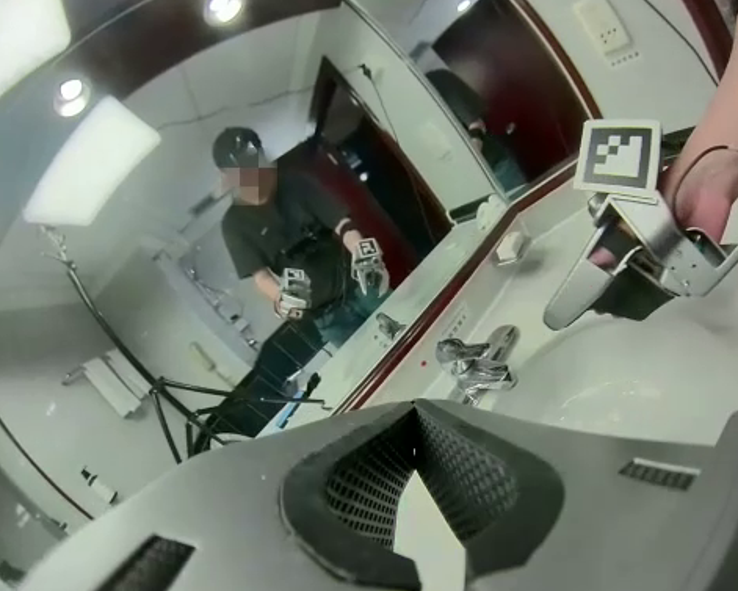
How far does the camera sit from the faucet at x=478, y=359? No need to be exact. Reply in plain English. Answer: The picture puts the faucet at x=478, y=359 at a depth of 34 cm.
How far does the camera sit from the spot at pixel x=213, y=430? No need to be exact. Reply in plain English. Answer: The picture puts the spot at pixel x=213, y=430 at a depth of 153 cm.
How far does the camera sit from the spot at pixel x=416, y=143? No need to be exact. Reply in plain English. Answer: The picture puts the spot at pixel x=416, y=143 at a depth of 97 cm.
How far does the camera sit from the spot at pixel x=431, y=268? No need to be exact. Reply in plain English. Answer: The picture puts the spot at pixel x=431, y=268 at a depth of 98 cm.
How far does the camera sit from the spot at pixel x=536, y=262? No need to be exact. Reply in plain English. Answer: The picture puts the spot at pixel x=536, y=262 at a depth of 50 cm.
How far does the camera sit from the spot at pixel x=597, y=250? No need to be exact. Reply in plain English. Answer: The picture puts the spot at pixel x=597, y=250 at a depth of 13 cm.
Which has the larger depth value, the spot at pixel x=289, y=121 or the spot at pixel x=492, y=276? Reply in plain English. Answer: Of the spot at pixel x=289, y=121 and the spot at pixel x=492, y=276, the more remote from the camera is the spot at pixel x=289, y=121.
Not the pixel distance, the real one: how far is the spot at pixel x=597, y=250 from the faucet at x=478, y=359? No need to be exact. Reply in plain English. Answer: The segment joining the spot at pixel x=597, y=250 and the faucet at x=478, y=359 has a length of 25 cm.
